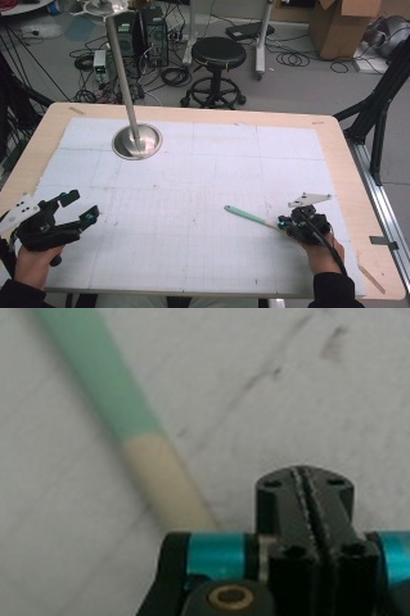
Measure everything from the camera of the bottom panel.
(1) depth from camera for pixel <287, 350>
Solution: Around 13.0cm
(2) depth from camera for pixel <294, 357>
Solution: Around 12.9cm
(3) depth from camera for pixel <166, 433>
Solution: Around 12.3cm
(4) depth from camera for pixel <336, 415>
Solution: Around 12.3cm
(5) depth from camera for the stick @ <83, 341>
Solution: Around 13.3cm
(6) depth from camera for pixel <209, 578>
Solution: Around 7.8cm
